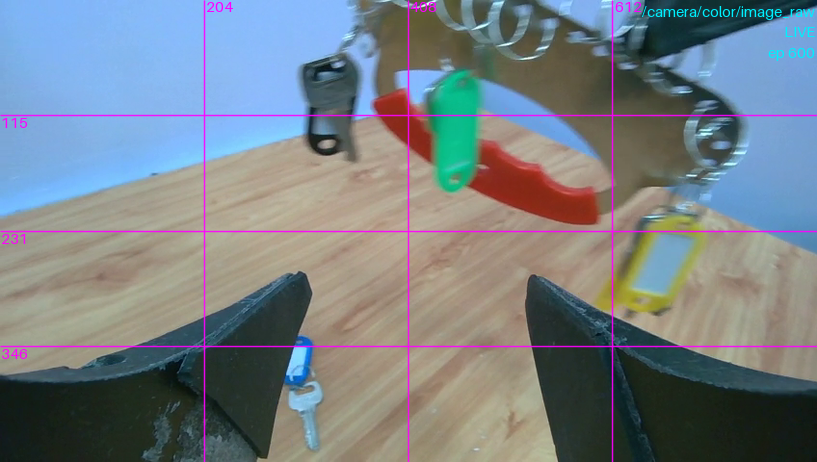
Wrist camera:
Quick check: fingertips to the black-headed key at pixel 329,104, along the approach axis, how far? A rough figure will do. 0.07 m
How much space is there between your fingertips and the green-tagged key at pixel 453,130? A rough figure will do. 0.06 m
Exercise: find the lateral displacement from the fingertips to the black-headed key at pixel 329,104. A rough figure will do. left 0.03 m
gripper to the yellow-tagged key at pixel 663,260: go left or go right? right
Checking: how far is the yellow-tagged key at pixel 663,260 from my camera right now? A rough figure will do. 0.17 m
